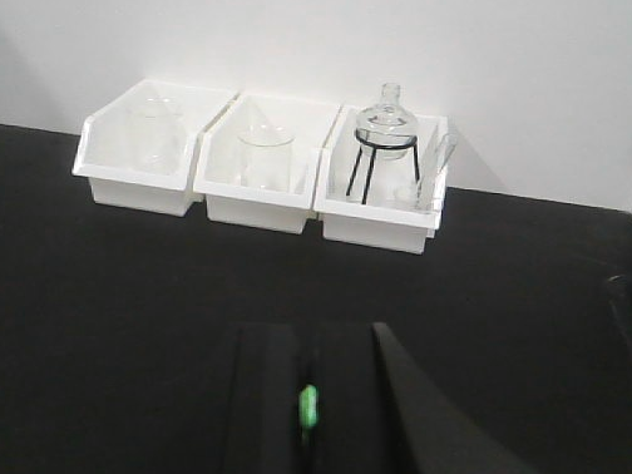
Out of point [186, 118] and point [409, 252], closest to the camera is point [409, 252].
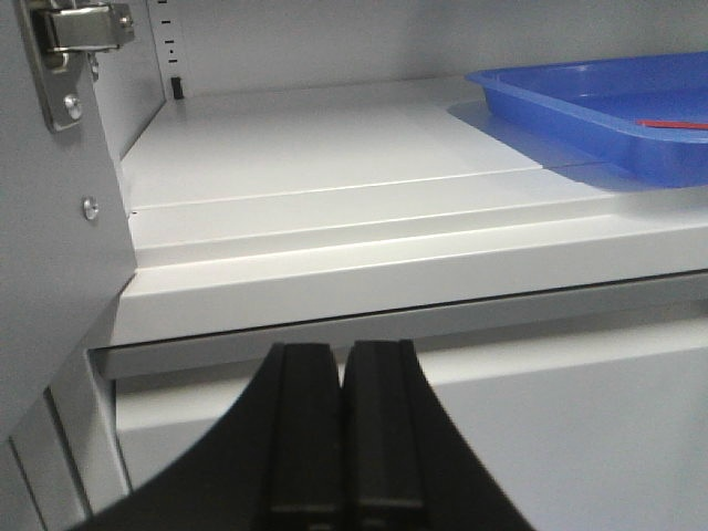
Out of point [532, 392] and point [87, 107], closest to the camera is point [87, 107].
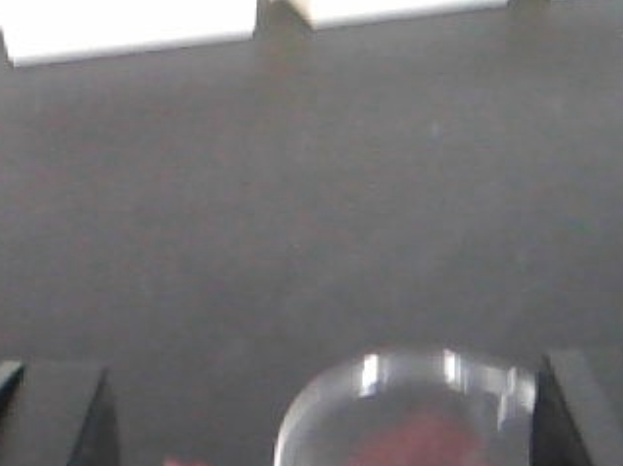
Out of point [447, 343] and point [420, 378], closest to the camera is point [420, 378].
